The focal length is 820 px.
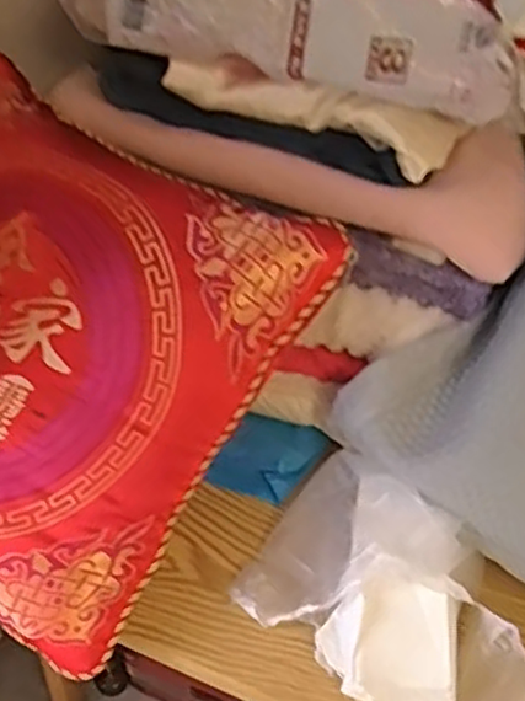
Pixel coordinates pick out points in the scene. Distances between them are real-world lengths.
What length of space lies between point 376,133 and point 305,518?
0.310 meters

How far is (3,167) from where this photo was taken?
657 millimetres

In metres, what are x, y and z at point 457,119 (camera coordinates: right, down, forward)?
(0.142, -0.167, 0.644)

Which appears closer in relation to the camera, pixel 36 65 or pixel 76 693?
pixel 36 65

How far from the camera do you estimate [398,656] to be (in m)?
0.588

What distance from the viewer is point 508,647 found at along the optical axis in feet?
1.938

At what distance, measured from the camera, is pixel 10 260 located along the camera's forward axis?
2.058 feet

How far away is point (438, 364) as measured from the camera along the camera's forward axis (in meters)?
0.673

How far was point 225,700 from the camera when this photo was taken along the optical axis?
1.140 meters

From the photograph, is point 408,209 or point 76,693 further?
point 76,693

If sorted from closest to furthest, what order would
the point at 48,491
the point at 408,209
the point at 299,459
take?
the point at 48,491, the point at 408,209, the point at 299,459

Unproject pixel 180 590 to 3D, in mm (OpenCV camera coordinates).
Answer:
(-70, 203, 671)

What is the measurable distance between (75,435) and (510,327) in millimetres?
339

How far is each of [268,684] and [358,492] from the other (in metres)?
0.173

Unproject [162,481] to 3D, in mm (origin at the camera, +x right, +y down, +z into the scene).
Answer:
(-75, 99, 605)

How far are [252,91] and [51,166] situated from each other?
0.553ft

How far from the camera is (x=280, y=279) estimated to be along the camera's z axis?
602mm

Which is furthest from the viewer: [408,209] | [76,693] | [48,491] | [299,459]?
[76,693]

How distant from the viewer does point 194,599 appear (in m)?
0.668

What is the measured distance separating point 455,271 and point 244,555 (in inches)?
11.52

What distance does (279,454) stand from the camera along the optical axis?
0.733 meters

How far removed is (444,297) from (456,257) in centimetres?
3.7

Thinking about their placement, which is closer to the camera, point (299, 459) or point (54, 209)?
point (54, 209)
